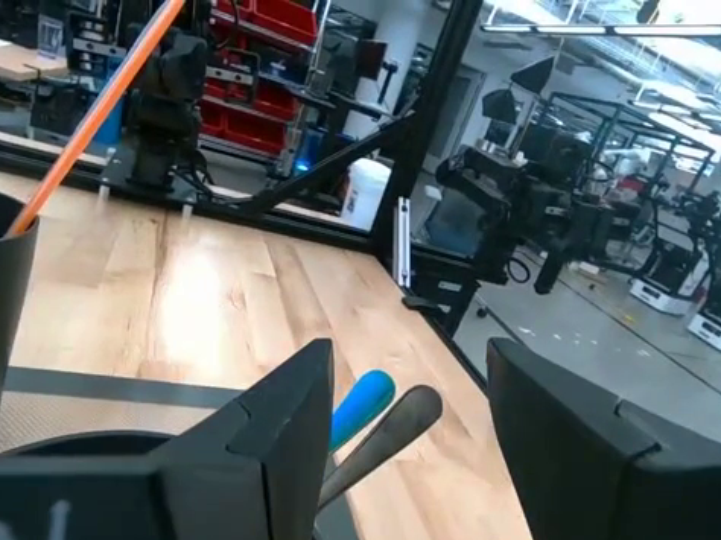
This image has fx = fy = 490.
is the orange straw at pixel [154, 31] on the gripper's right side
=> No.
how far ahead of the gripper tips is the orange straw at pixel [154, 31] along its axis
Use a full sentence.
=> The orange straw at pixel [154, 31] lies ahead of the gripper tips, along the gripper axis, by 18.1 centimetres.
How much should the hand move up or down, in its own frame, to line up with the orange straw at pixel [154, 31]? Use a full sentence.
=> The TCP, moving up or down in the gripper's own frame to center on the orange straw at pixel [154, 31], needs to go 8.9 centimetres up.
